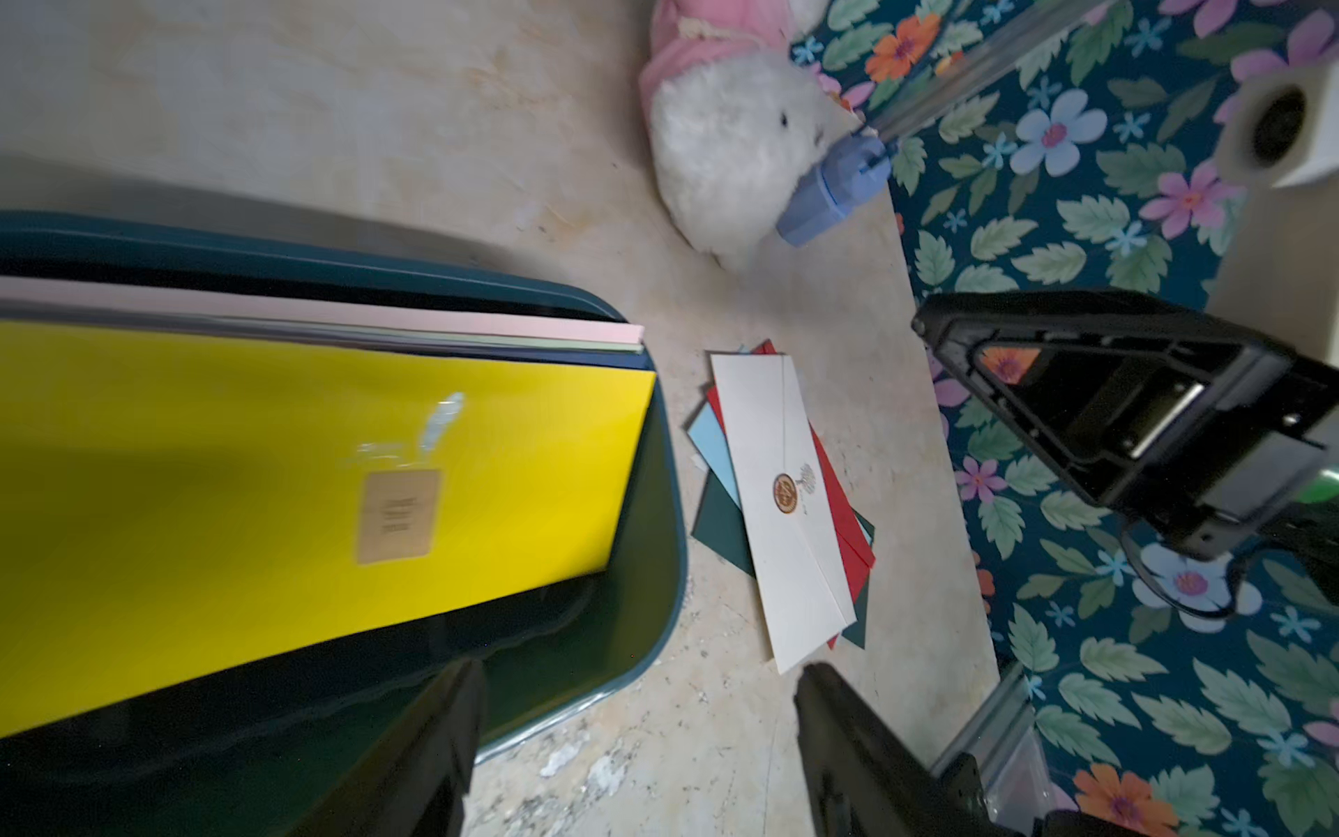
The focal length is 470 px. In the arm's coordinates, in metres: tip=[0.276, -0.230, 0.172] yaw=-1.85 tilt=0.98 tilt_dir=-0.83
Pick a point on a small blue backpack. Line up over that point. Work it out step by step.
Small blue backpack: at (835, 190)
Where the gripper would land: (441, 630)
Offset right in the picture ~ 0.273 m
Offset up in the picture ~ 0.333 m
Picture right, in the arm's axes = (cos(yaw), sin(yaw)) = (cos(-1.85), sin(-1.85)) = (-0.276, -0.961)
Picture up, in the arm's axes = (-sin(yaw), cos(yaw)) = (0.961, -0.276)
Move = offset right * picture right + offset up * picture up = 0.273 * (-0.276, -0.961) + 0.333 * (0.961, -0.276) = (0.245, -0.354) m
New position = tip + move = (0.276, -0.230) + (0.245, -0.354) = (0.521, -0.584) m
Distance to move = sqrt(0.245**2 + (-0.354)**2) = 0.431 m
Lined up already (within 0.02 m)? 0.431 >= 0.02, so no
